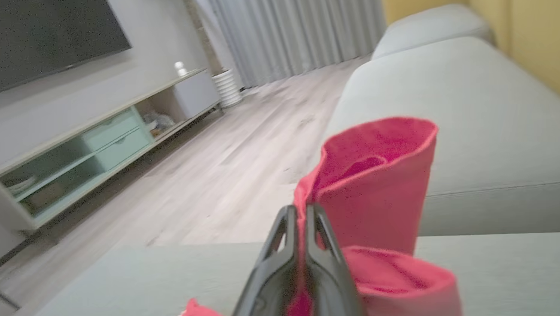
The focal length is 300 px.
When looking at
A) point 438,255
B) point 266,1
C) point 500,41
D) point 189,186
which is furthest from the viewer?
point 266,1

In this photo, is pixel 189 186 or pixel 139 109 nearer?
pixel 189 186

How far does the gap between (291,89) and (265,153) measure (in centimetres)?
150.8

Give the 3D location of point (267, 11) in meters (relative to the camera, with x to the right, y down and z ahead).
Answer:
(-0.143, -1.696, 3.624)

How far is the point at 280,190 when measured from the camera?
53.28 inches

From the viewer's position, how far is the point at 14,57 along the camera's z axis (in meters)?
1.920

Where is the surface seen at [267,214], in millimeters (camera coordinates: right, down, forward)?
(-53, 235, 1217)

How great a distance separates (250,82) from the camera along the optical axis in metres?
4.145

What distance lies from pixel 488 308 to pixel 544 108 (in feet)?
1.611

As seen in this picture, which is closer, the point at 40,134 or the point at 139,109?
the point at 40,134

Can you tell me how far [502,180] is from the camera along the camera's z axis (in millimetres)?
422

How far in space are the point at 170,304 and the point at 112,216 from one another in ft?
5.576

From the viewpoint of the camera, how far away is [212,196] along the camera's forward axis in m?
1.567

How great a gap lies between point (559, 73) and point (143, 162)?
2723mm

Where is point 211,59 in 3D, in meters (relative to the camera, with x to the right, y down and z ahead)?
(-0.739, -1.065, 3.381)

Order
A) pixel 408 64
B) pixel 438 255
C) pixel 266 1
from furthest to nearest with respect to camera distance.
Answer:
pixel 266 1
pixel 408 64
pixel 438 255

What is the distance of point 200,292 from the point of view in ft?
1.287

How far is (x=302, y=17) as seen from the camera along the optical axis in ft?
11.498

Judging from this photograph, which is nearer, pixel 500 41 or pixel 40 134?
pixel 500 41

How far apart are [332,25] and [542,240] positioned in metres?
3.489

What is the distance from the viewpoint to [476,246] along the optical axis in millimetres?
311

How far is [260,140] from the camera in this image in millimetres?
2084

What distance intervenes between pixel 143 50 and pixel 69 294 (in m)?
2.783
